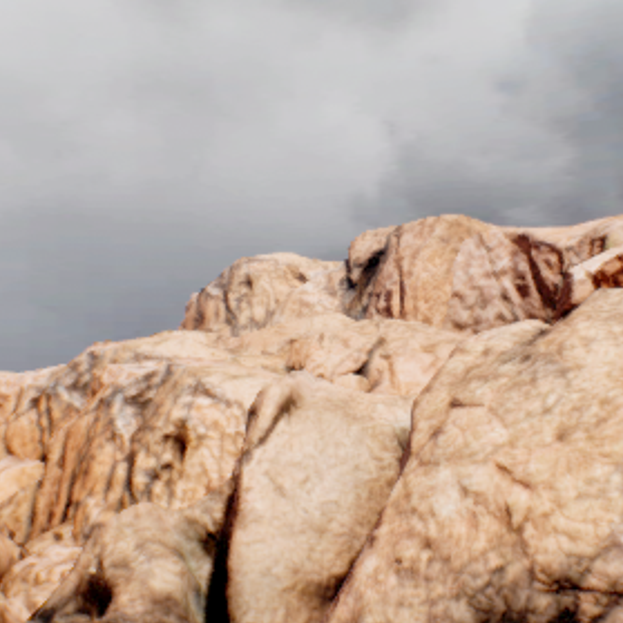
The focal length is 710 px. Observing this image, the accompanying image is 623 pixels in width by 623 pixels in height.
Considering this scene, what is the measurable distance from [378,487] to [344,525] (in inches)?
21.8

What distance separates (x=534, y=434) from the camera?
13.6ft

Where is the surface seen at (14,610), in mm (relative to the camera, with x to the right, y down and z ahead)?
(-4313, 4429, 11532)

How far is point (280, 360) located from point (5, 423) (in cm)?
2527

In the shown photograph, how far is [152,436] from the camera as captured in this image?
50.6 meters

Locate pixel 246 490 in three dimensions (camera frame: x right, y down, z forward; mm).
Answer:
(-554, 1663, 6924)

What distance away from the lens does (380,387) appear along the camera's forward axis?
64740mm

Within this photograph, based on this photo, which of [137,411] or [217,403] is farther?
[137,411]

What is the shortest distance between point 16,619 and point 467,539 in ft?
31.7

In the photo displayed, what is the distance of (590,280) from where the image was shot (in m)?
71.6

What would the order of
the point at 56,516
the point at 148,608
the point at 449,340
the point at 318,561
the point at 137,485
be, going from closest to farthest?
the point at 318,561 < the point at 148,608 < the point at 137,485 < the point at 56,516 < the point at 449,340

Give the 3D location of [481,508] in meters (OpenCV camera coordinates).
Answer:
(0.99, 1.11, 4.04)

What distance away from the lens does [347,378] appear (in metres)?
65.6

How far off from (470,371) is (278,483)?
266 cm

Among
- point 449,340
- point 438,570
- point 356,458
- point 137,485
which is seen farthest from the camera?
point 449,340

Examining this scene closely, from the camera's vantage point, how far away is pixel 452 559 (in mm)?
3962

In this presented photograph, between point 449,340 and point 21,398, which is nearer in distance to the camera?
point 449,340

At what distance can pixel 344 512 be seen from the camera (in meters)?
6.95

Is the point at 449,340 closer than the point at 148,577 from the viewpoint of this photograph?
No

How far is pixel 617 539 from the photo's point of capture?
347 centimetres

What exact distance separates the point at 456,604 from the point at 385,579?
0.47 m

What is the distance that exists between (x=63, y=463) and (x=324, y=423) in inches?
2146

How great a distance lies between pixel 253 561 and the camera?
6574mm
